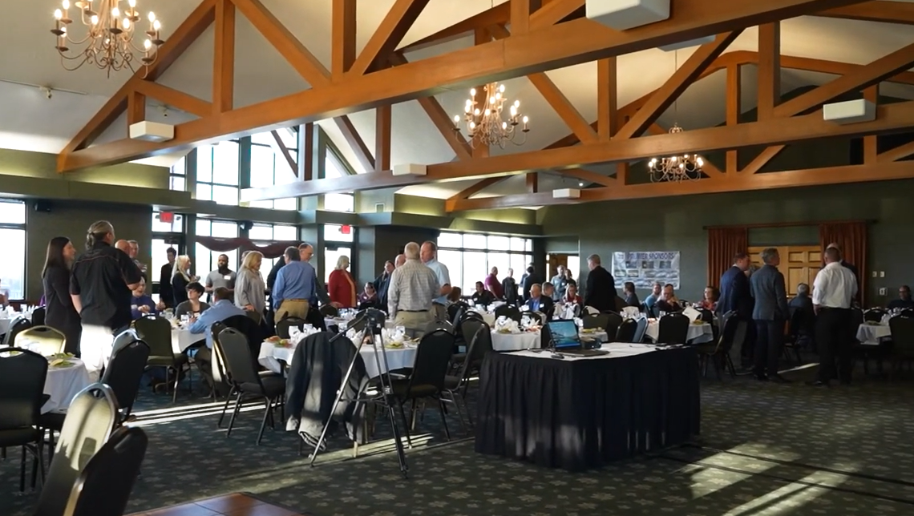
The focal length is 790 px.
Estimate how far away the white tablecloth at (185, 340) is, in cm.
777.7
